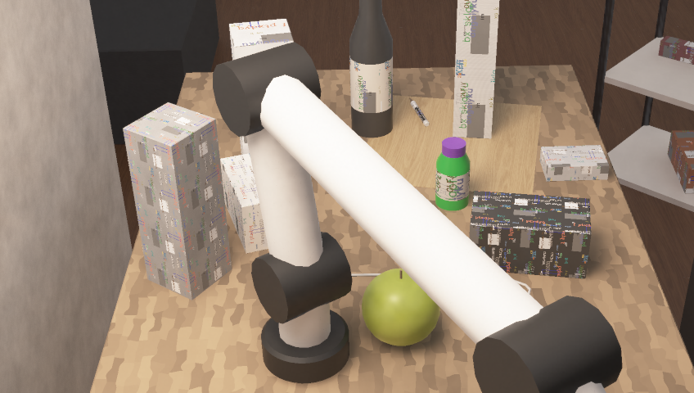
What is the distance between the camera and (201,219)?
1143 millimetres

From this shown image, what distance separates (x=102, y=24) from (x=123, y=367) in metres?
1.960

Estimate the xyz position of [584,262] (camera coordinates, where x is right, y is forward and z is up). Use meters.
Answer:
(0.271, 1.177, -0.075)

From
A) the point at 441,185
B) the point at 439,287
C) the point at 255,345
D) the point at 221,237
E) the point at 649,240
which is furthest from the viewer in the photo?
the point at 649,240

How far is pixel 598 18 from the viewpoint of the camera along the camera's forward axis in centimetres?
353.3

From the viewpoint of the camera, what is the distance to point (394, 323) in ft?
3.471

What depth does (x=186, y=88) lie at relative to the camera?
1620 mm

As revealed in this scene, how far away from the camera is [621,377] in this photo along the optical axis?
1.053m

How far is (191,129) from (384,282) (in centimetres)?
25.9

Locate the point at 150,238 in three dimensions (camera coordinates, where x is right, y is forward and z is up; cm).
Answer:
(-22.2, 116.6, -4.8)

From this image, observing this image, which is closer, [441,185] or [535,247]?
[535,247]

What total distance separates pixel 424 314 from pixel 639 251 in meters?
0.324

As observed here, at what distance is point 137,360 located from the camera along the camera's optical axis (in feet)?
3.585

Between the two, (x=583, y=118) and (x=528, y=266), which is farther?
(x=583, y=118)

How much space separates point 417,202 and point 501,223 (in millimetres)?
390

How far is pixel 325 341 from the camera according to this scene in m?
1.058

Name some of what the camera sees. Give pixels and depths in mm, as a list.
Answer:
- box (533,232): 1167 mm

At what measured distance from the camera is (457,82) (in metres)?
1.422
